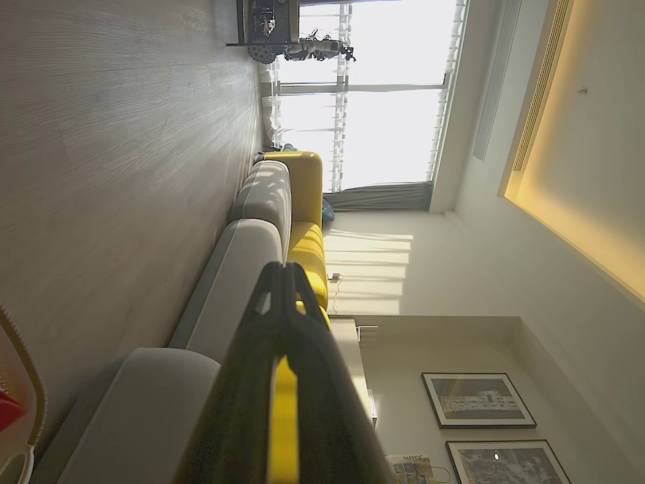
Q1. Could you estimate how far pixel (414, 334) is from the camera? (Unit: meters) Leave out the unit.
A1. 2.68

Q2. Pixel (380, 72) or pixel (576, 19), farther from camera?
A2. pixel (380, 72)

Q3. what depth is pixel (76, 130) at
(Unit: meters) Leave out the unit.
A3. 0.64

Q4. distance camera pixel (150, 68)
(Unit: meters) Leave out the unit.
A4. 0.96

Q5. What distance separates pixel (390, 304) from the camera? (Unit: meters) Leave out the unit.
A5. 2.67

Q6. Q: distance between pixel (390, 304) and pixel (576, 19)? (Unit: meters) Leave out the unit.
A6. 2.78

Q7. What distance separates pixel (380, 72) from pixel (150, 68)? (Unit: meters) Leave out the unit.
A7. 3.20

